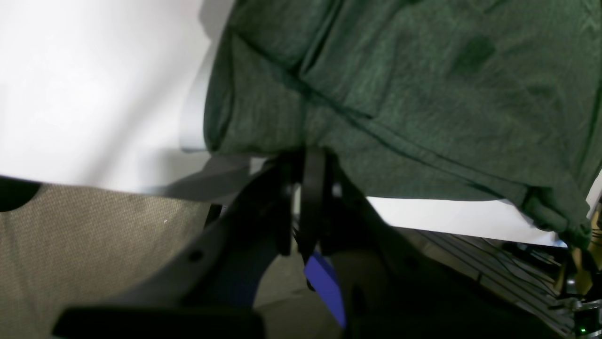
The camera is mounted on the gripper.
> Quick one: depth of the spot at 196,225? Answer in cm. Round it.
Estimated at 84 cm.
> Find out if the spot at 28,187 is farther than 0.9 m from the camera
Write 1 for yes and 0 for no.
0
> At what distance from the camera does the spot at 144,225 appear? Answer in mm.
It's roughly 763 mm from the lens.
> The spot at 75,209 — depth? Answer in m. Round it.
0.66 m, roughly.
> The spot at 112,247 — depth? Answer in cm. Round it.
Maybe 74 cm.
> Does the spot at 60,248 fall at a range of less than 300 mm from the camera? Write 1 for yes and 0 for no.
0
